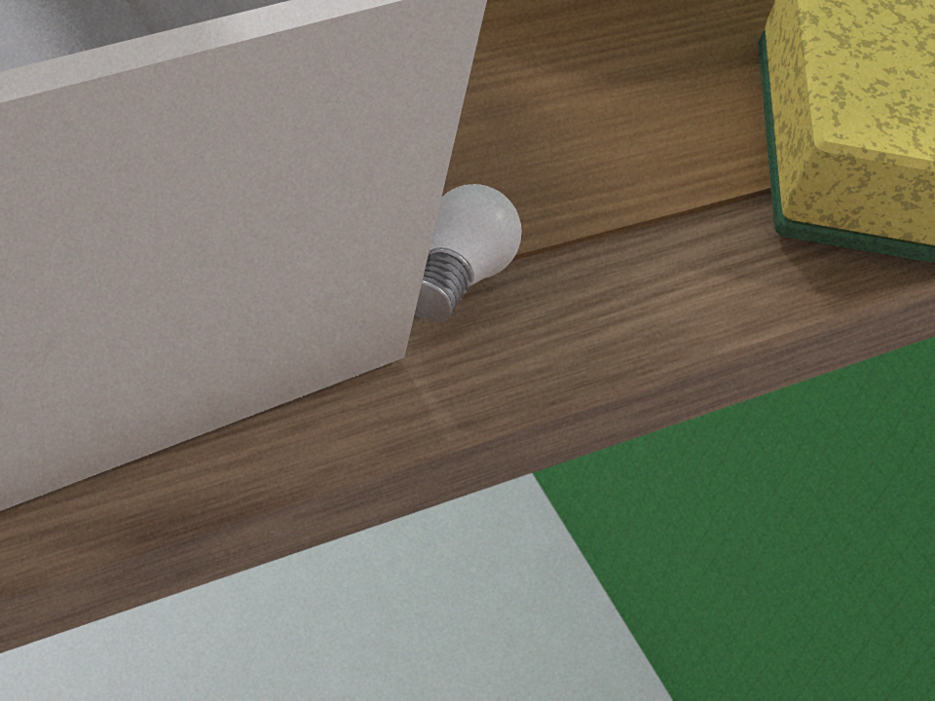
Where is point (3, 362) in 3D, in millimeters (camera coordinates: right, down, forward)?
(-93, 2, 312)

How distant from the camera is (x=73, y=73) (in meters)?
0.270

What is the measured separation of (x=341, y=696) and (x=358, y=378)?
84.8 centimetres

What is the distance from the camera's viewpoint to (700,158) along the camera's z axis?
1.536 feet

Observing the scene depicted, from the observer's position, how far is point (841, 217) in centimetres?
44.4

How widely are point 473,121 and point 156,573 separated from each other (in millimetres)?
171

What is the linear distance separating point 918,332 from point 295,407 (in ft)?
0.651

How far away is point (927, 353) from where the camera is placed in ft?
2.878

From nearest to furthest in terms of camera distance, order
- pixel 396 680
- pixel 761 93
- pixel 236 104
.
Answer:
1. pixel 236 104
2. pixel 761 93
3. pixel 396 680

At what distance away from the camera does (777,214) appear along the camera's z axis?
452mm

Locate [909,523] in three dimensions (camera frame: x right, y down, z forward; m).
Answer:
(0.264, 0.103, 0.930)

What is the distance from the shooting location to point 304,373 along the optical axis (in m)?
0.378

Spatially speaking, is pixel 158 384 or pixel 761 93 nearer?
pixel 158 384

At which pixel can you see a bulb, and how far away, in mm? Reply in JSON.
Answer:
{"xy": [467, 246], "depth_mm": 399}

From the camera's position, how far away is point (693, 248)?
44.6 centimetres

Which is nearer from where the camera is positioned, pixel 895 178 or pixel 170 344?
pixel 170 344

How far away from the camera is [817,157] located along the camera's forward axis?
428mm

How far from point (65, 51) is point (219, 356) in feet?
0.457
